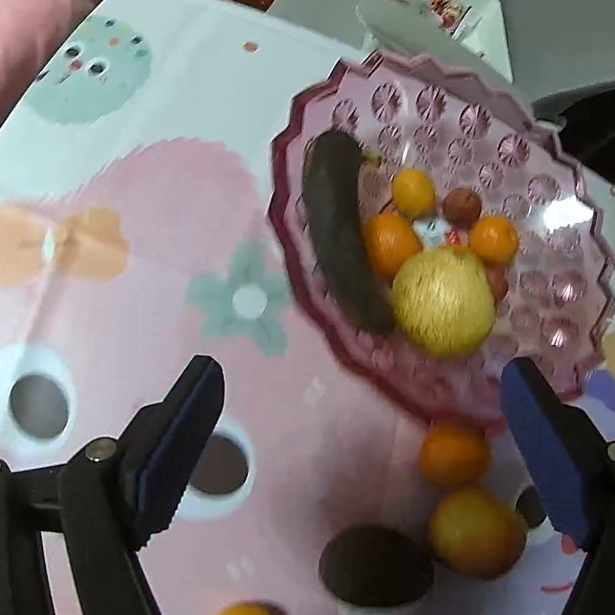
Sliding the reddish fruit at (462, 206) over to the yellow apple would move it in the image in this vertical direction: down.
toward the reddish fruit at (462, 206), the camera-relative depth direction for the blackened banana: farther
The depth of the reddish fruit at (462, 206) relative to the dark round fruit at (375, 565), from the camera's perspective: farther.
The blackened banana, compared to the mandarin, appears on the left side in the image.
Centring the yellow apple horizontally in the photo means moving it to the left.
If the reddish fruit at (462, 206) were picked up and set down at the blackened banana, it would have traveled across the image to the left.
the on-screen vertical direction for getting the reddish fruit at (462, 206) to the mandarin is down
